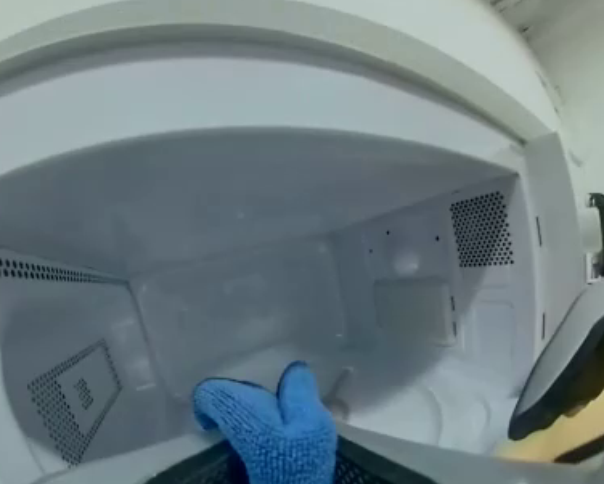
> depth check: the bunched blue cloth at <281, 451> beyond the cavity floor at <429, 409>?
no
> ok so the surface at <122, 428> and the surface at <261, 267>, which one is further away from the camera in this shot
surface at <261, 267>
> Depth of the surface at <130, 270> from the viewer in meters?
0.225
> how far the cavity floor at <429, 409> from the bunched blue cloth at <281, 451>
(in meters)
0.194
